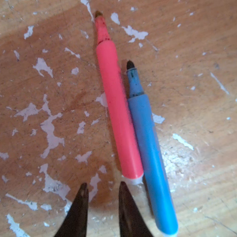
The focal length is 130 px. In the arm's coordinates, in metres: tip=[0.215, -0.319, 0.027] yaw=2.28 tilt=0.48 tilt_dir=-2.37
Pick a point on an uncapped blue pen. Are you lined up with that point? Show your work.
Uncapped blue pen: pixel (149, 153)
Spot straight below the gripper: (99, 180)
Gap right in the image ≈ 0.036 m
Gap up in the image ≈ 0.025 m
Image right, in the arm's axes = (cos(yaw), sin(yaw)) = (cos(2.28), sin(2.28)) = (-0.651, 0.759)
Image up, in the arm's axes = (-sin(yaw), cos(yaw)) = (-0.759, -0.651)
Move = gap right * image right + gap up * image up = 0.036 * (-0.651, 0.759) + 0.025 * (-0.759, -0.651) = (-0.042, 0.011) m
Target = tip + move = (0.215, -0.319) + (-0.042, 0.011) = (0.173, -0.308) m
Distance to move = sqrt((-0.042)^2 + 0.011^2) = 0.043 m
Lined up (within 0.02 m)? 0.043 >= 0.02, so no
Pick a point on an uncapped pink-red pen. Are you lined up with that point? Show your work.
Uncapped pink-red pen: pixel (117, 106)
Spot straight below the gripper: (99, 180)
Gap right in the image ≈ 0.013 m
Gap up in the image ≈ 0.056 m
Image right, in the arm's axes = (cos(yaw), sin(yaw)) = (cos(2.28), sin(2.28)) = (-0.651, 0.759)
Image up, in the arm's axes = (-sin(yaw), cos(yaw)) = (-0.759, -0.651)
Move = gap right * image right + gap up * image up = 0.013 * (-0.651, 0.759) + 0.056 * (-0.759, -0.651) = (-0.051, -0.027) m
Target = tip + move = (0.215, -0.319) + (-0.051, -0.027) = (0.164, -0.346) m
Distance to move = sqrt((-0.051)^2 + (-0.027)^2) = 0.058 m
Lined up (within 0.02 m)? 0.058 >= 0.02, so no
